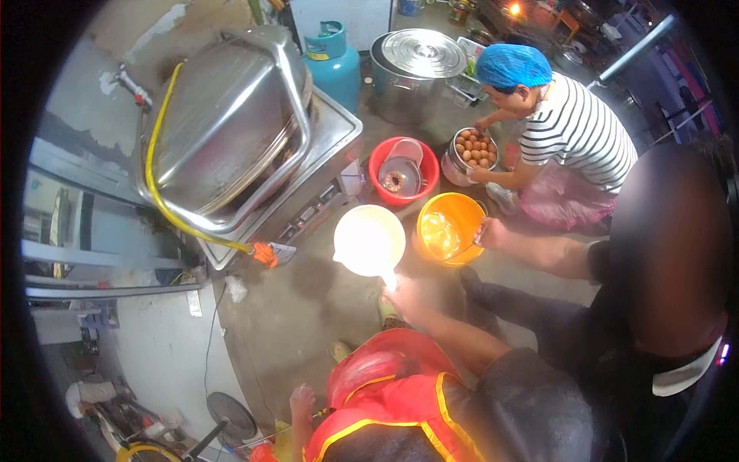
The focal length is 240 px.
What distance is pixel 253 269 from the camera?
3.970 feet

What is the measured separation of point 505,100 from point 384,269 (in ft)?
1.863

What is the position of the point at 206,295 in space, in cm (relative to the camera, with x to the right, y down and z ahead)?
(-113.3, 38.8, 114.9)

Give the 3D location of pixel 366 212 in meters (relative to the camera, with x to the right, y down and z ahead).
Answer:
(-0.042, -0.050, 0.544)

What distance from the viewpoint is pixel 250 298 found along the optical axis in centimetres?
121.1

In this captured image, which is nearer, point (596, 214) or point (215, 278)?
point (596, 214)

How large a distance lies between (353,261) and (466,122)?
1.393 metres

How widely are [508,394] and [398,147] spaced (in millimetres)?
1124

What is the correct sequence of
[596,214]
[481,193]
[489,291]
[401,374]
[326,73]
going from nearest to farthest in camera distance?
[401,374] → [596,214] → [326,73] → [489,291] → [481,193]

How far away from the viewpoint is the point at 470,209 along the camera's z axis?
3.326ft

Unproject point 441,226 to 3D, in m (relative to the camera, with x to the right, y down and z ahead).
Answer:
(0.313, -0.044, 1.278)

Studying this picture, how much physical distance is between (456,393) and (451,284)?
1.064m

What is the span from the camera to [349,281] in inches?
47.39

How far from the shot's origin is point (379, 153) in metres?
1.082

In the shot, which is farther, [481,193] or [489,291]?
[481,193]

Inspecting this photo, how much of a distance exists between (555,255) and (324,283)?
1.067 meters

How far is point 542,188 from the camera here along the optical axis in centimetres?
89.7

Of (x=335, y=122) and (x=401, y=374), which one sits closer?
(x=401, y=374)

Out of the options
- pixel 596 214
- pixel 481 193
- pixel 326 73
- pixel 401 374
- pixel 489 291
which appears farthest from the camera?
pixel 481 193

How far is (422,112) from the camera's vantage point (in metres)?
1.374

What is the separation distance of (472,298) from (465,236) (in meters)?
0.374

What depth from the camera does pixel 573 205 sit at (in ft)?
2.182

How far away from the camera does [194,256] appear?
1.112 meters
